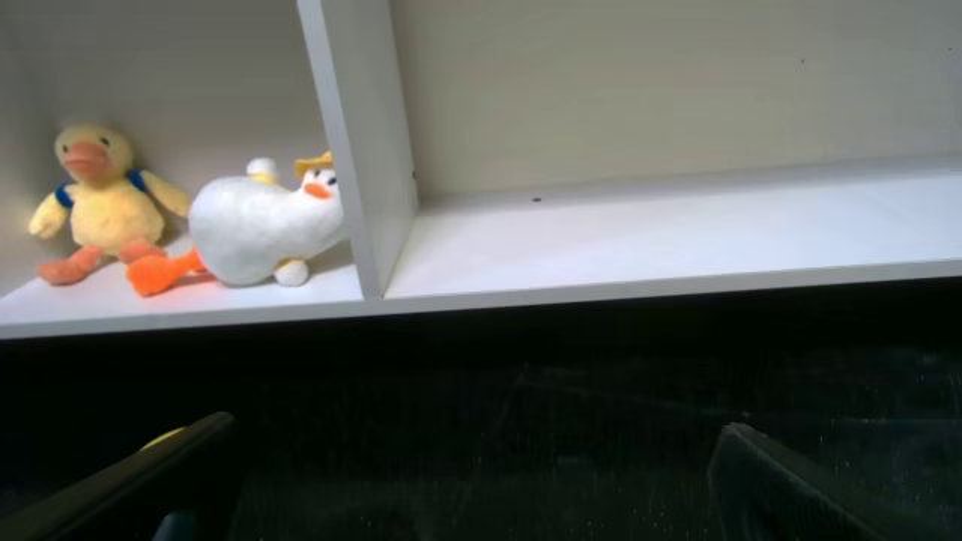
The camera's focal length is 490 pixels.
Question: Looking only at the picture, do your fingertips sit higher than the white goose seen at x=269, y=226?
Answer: no

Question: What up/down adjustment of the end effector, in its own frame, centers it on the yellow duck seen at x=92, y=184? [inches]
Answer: 1.9 down

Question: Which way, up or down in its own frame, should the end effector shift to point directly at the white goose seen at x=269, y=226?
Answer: down

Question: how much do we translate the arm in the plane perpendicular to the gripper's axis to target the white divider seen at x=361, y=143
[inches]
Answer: 3.0 to the left and 0.1 up

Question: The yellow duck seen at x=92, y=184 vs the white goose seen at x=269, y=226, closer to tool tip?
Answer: white goose

